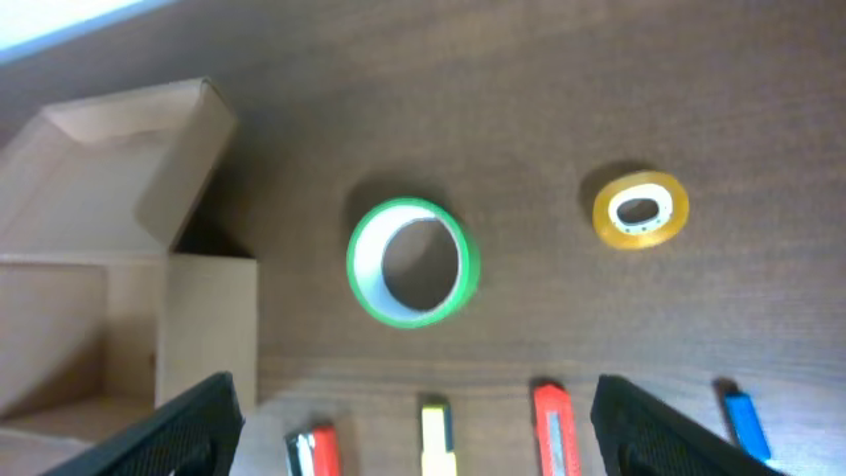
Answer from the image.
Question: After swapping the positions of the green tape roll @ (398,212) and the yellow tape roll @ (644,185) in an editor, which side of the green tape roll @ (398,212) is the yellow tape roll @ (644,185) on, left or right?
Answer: left

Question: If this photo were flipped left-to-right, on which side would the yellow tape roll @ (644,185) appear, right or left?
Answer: left

